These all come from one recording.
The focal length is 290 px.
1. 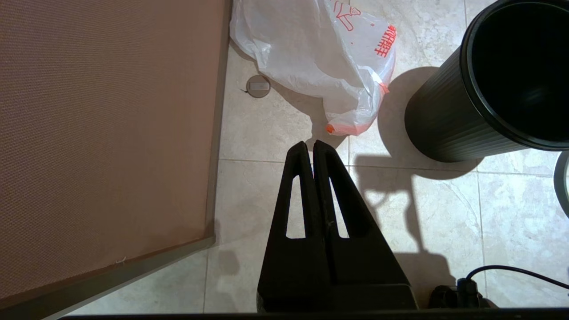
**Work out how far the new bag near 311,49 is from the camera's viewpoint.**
58.3 cm

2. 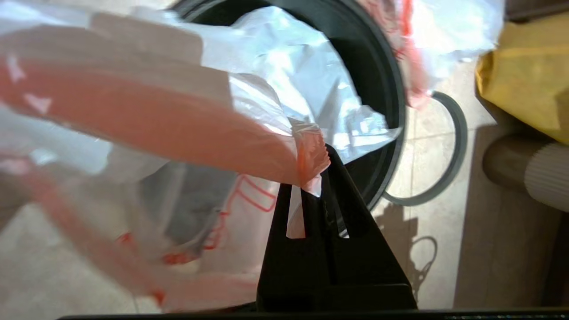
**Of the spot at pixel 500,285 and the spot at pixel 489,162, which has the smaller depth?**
The spot at pixel 489,162

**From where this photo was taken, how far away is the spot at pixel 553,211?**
84.8 cm

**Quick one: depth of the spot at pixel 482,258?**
79.7 cm

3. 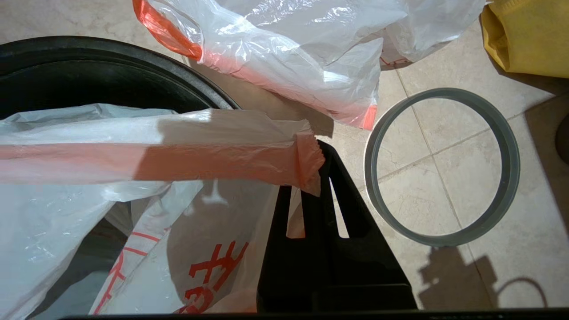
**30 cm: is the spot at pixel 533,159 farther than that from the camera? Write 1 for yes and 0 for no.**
1

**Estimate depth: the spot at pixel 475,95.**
45.4 cm

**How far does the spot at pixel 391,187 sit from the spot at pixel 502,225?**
21.1 cm

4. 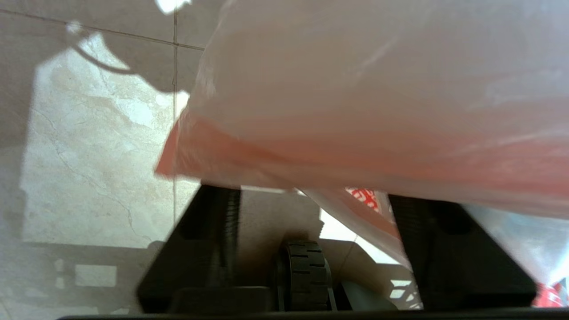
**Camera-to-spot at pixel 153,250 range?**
48.6 cm

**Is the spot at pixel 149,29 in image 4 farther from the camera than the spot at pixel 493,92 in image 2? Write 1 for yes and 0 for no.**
0

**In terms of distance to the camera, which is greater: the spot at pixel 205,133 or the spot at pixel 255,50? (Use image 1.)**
The spot at pixel 255,50

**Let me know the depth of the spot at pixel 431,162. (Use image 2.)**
65.2 cm

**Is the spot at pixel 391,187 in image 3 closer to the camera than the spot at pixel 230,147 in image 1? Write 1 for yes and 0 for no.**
1

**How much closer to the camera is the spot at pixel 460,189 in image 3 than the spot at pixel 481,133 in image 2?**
19.7 cm

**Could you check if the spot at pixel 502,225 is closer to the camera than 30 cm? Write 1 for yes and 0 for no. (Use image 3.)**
0

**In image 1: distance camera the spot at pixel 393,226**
63.8 cm

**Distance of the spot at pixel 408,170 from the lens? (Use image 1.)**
65.8 cm

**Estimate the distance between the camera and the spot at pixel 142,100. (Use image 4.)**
34.5 cm

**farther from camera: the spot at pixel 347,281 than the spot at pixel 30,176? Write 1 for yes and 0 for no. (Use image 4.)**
1

